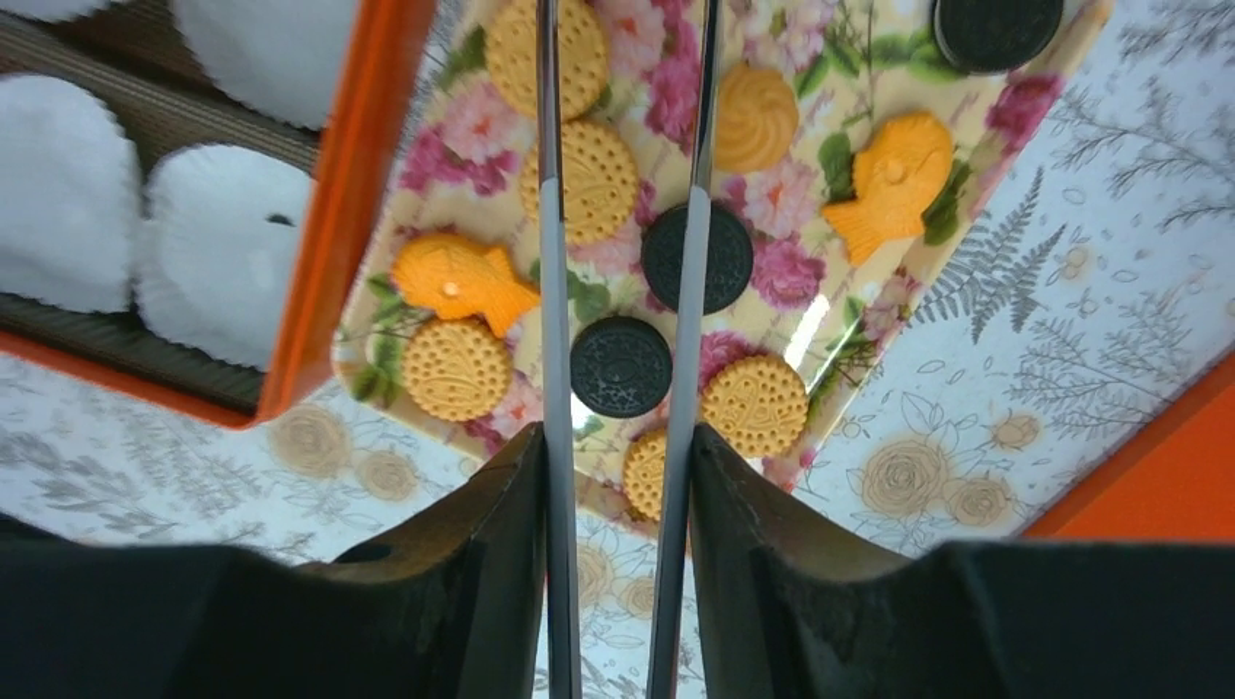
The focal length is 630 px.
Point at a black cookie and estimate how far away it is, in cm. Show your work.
Location: (619, 353)
Endpoints: (620, 318), (620, 417)
Span in the image = 417 - 318 = 99 px
Actual span ~ 4.4 cm
Depth = focal length * actual span / span in the image = 630 * 4.4 / 99 = 28.0 cm
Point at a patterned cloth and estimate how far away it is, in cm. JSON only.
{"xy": [1074, 319], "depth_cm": 28.1}
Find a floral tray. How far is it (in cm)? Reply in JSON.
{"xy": [820, 312], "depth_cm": 27.9}
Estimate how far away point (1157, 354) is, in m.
0.286
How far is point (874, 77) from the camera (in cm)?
24.9
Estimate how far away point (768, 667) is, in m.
0.062
